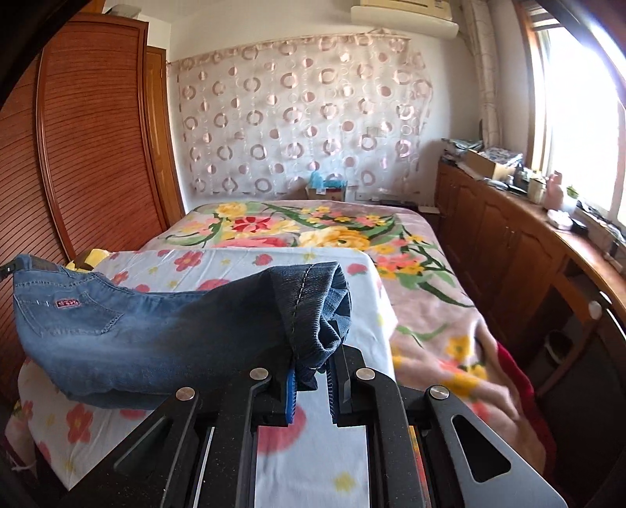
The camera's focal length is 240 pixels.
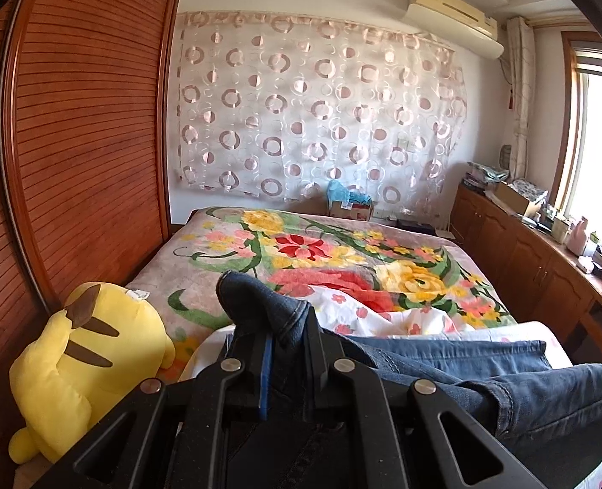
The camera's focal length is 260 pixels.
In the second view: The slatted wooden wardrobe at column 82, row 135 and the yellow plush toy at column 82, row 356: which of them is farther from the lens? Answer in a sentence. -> The slatted wooden wardrobe is the more distant one.
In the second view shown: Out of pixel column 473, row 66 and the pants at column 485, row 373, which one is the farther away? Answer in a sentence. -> That would be pixel column 473, row 66.
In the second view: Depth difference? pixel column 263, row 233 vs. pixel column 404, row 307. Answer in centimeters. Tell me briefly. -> Roughly 32.2 cm farther from the camera.
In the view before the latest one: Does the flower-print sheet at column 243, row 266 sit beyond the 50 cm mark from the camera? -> No
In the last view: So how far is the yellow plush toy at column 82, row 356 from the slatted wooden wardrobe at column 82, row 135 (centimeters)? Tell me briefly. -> 51.1 cm
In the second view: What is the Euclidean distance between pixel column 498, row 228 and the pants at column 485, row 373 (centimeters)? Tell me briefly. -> About 160.7 cm apart.
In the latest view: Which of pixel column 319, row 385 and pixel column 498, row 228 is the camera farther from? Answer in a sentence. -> Pixel column 498, row 228 is farther.
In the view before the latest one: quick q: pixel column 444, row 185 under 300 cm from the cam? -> Yes
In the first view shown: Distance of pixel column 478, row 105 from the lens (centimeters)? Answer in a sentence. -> It's roughly 141.1 cm from the lens.
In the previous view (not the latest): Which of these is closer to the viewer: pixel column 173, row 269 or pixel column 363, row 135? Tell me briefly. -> Closer: pixel column 173, row 269
